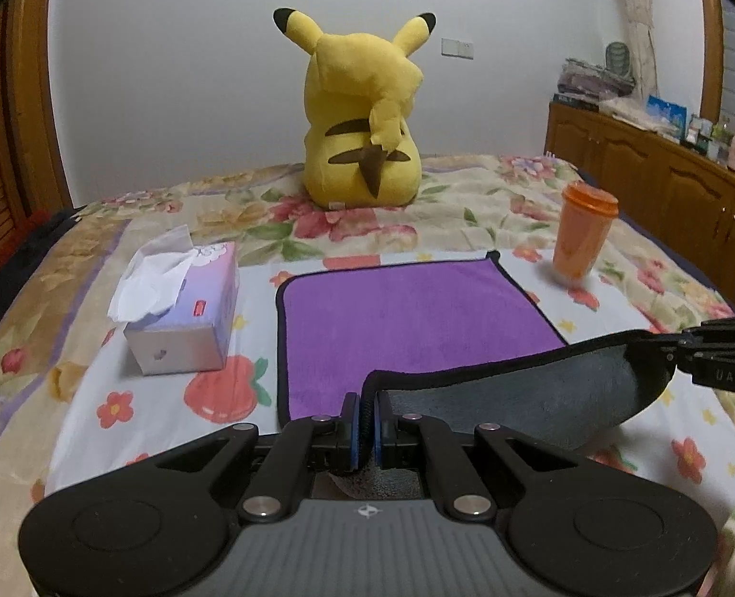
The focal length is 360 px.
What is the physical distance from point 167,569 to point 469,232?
24.82 inches

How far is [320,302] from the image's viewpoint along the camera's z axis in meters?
0.39

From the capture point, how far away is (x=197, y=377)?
300 millimetres

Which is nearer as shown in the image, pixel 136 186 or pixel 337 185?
pixel 337 185

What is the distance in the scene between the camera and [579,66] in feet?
4.32

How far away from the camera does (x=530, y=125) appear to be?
1681 mm

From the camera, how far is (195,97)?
1283 millimetres

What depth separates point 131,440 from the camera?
0.23 meters

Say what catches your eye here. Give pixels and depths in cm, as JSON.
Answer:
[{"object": "towel", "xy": [414, 317], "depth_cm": 37.3}, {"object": "tissue box", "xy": [184, 317], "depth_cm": 28.0}]

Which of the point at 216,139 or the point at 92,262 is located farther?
the point at 216,139

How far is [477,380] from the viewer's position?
0.18 m

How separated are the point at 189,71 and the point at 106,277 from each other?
4.232ft

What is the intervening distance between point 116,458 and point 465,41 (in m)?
1.94

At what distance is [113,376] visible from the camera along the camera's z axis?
29.0cm

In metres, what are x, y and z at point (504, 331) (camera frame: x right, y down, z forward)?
(0.145, 0.034, 0.359)

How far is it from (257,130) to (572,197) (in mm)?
1451

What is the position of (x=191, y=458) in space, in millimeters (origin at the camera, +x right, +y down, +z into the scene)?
(-45, 39, 75)

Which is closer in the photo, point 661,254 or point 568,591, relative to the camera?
point 568,591
